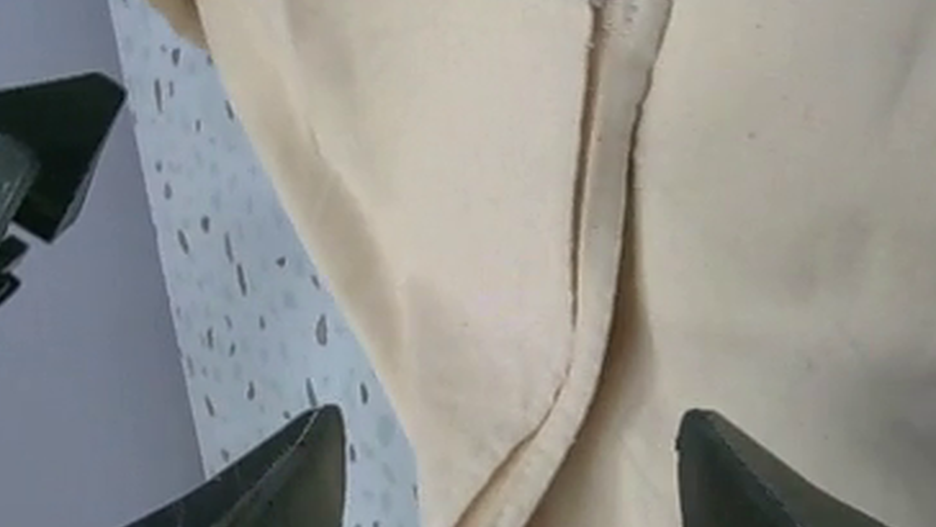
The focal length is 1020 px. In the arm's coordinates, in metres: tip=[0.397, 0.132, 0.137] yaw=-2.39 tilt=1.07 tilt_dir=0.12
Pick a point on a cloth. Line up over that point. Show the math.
Cloth: pixel (862, 204)
Where the gripper would land: (763, 357)
Offset right in the image ≈ 0.017 m
Offset up in the image ≈ 0.031 m
Image right, in the arm's axes = (cos(yaw), sin(yaw)) = (cos(-2.39), sin(-2.39)) = (-0.731, -0.683)
Image up, in the arm's axes = (-sin(yaw), cos(yaw)) = (0.683, -0.731)
Move = offset right * image right + offset up * image up = 0.017 * (-0.731, -0.683) + 0.031 * (0.683, -0.731) = (0.009, -0.034) m
Target = tip + move = (0.397, 0.132) + (0.009, -0.034) = (0.406, 0.098) m
Length of the move = sqrt(0.009^2 + (-0.034)^2) = 0.035 m
Lined up to begin with (within 0.02 m)? 0.035 >= 0.02, so no
